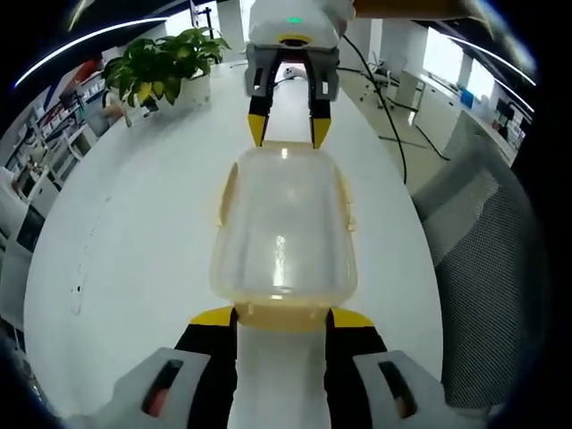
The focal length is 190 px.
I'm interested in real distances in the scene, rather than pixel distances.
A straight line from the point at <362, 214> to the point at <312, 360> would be 0.196 meters long.
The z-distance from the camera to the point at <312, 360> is 0.151 meters.
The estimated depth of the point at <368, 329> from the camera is 0.077 meters.
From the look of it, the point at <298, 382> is 0.138 meters from the camera.
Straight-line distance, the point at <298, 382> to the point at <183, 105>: 0.683 meters.
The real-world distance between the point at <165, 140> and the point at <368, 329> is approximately 0.541 meters.
